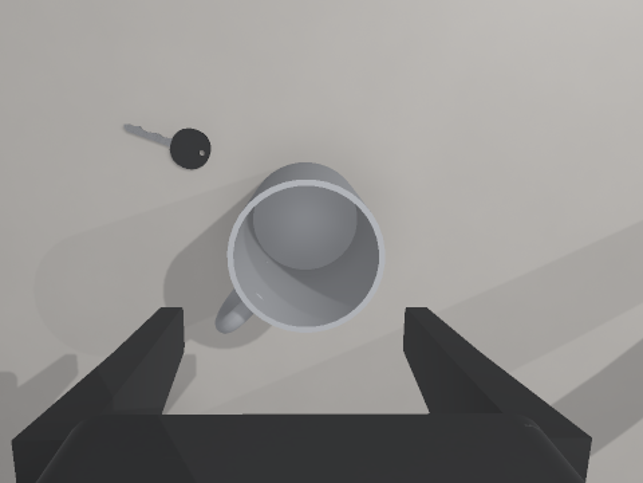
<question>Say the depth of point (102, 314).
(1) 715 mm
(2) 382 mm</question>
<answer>2</answer>
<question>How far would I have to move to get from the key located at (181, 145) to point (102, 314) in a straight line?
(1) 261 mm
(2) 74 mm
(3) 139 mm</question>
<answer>3</answer>
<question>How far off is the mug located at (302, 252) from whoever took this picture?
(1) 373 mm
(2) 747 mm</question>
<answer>1</answer>
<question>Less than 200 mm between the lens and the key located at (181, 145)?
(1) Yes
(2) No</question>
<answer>2</answer>
